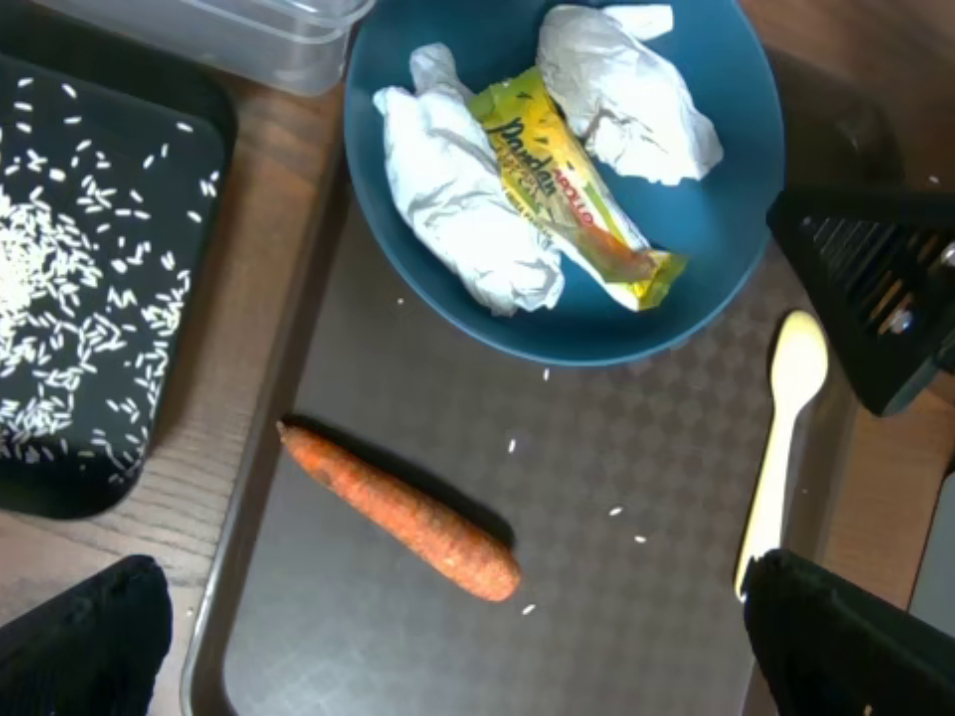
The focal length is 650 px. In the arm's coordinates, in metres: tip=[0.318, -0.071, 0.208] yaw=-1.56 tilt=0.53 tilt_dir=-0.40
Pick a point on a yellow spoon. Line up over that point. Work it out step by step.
Yellow spoon: at (798, 366)
Spot straight below the gripper: (345, 440)
Offset right in the image ≈ 0.241 m
Offset up in the image ≈ 0.038 m
Image right, in the arm's axes = (cos(yaw), sin(yaw)) = (cos(-1.56), sin(-1.56)) = (0.011, -1.000)
Image up, in the arm's axes = (-sin(yaw), cos(yaw)) = (1.000, 0.011)
Move = offset right × image right + offset up × image up = 0.241 × (0.011, -1.000) + 0.038 × (1.000, 0.011) = (0.041, -0.241) m
Target = tip + move = (0.318, -0.071) + (0.041, -0.241) = (0.359, -0.312) m
Distance to move = √(0.041² + (-0.241)²) = 0.244 m
Lined up before the move (within 0.02 m)? 0.244 ≥ 0.02, so no
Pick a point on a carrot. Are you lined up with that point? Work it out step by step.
Carrot: at (444, 539)
Spot straight below the gripper: (345, 440)
Offset right in the image ≈ 0.044 m
Offset up in the image ≈ -0.041 m
Image right, in the arm's axes = (cos(yaw), sin(yaw)) = (cos(-1.56), sin(-1.56)) = (0.011, -1.000)
Image up, in the arm's axes = (-sin(yaw), cos(yaw)) = (1.000, 0.011)
Move = offset right × image right + offset up × image up = 0.044 × (0.011, -1.000) + (-0.041) × (1.000, 0.011) = (-0.041, -0.044) m
Target = tip + move = (0.318, -0.071) + (-0.041, -0.044) = (0.277, -0.115) m
Distance to move = √((-0.041)² + (-0.044)²) = 0.060 m
Lined up (within 0.02 m)? 0.060 ≥ 0.02, so no
